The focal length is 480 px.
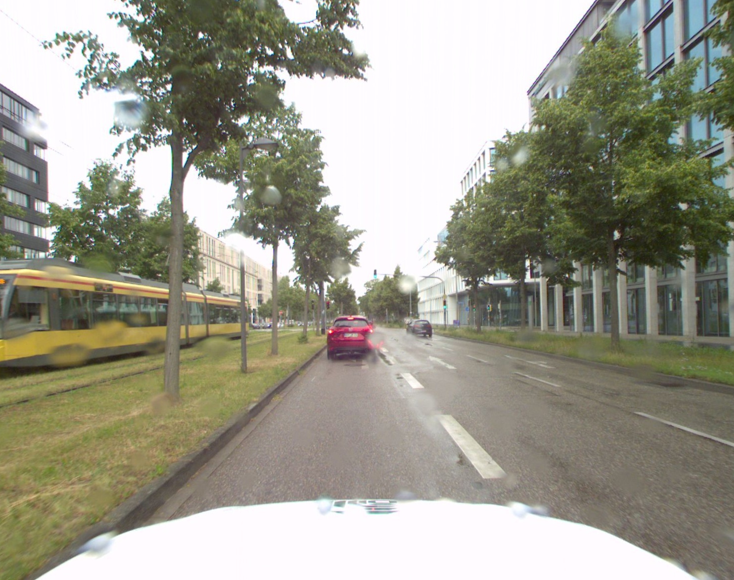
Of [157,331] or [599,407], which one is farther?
[157,331]

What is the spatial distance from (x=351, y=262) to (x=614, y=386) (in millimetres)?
28340

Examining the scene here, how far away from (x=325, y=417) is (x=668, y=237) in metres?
14.2

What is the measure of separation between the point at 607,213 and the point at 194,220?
95.2 feet

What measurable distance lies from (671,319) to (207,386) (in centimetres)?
3829

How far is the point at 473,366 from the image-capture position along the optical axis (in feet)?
48.1

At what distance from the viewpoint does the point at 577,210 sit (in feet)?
57.6

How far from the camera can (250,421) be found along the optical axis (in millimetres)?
7060

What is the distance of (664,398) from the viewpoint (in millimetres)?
8903

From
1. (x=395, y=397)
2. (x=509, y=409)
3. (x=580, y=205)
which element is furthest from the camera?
(x=580, y=205)

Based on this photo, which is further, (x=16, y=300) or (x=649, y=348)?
(x=649, y=348)

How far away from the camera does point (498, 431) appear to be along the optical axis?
6.28 m

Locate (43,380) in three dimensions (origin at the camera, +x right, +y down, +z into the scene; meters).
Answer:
(-8.26, 2.29, 11.90)

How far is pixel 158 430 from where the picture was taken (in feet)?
19.0

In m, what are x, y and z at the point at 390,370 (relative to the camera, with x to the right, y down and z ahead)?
(0.67, 2.34, 14.08)

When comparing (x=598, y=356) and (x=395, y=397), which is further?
(x=598, y=356)

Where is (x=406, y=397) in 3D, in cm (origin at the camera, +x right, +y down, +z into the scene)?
(72, 202, 905)

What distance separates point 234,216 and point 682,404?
40.5 feet

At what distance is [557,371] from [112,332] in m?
15.0

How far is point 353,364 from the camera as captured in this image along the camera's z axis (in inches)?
624

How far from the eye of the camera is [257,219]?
14646mm

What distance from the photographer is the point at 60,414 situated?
24.4 feet

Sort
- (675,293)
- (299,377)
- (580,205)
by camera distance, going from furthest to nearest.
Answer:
(675,293) → (580,205) → (299,377)
